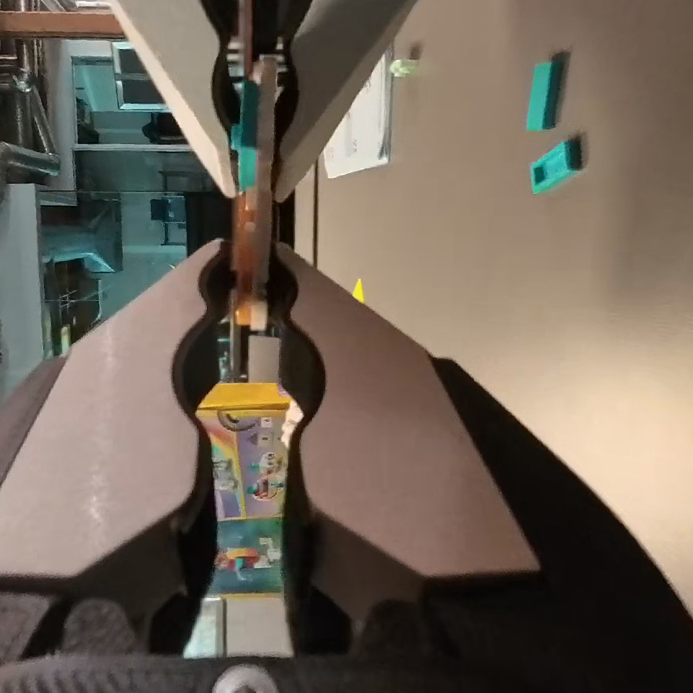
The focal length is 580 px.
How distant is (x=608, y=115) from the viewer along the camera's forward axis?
0.133m

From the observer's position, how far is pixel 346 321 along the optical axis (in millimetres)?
106

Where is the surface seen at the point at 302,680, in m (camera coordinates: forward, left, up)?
(0.054, 0.005, -0.029)

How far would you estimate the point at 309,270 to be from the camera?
119 mm

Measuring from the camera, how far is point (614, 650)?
66 millimetres

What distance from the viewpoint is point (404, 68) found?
249 mm

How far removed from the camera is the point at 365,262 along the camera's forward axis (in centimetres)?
34.7

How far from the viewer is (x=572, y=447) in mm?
152

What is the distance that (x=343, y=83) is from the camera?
0.123 meters

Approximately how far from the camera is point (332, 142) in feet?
1.380
